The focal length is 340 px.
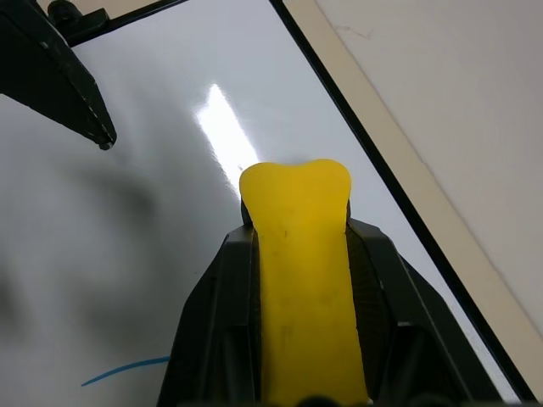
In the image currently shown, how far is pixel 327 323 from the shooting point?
0.266ft

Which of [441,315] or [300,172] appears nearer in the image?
[441,315]

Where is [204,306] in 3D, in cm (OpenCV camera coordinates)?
(-1.2, 2.1, 6.6)

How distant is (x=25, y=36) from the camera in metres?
0.08

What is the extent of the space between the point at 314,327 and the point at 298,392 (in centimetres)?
1.4

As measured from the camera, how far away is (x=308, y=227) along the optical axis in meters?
0.09

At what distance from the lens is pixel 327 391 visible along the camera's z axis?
0.08 metres

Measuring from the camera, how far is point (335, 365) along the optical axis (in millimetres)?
77

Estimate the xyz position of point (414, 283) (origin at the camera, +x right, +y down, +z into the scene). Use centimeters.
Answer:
(3.1, 1.7, 7.0)

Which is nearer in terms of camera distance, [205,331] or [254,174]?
[205,331]

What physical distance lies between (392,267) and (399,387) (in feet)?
0.08

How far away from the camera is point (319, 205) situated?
97mm

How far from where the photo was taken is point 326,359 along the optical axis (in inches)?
3.06

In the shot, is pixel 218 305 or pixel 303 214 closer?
pixel 218 305

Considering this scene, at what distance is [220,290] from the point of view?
68 millimetres

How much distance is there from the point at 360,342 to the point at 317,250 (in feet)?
0.08

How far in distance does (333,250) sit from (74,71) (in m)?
0.08

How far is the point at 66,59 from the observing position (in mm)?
84

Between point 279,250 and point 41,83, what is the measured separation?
7.4 cm

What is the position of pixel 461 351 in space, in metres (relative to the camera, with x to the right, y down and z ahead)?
(0.035, 0.027, 0.060)
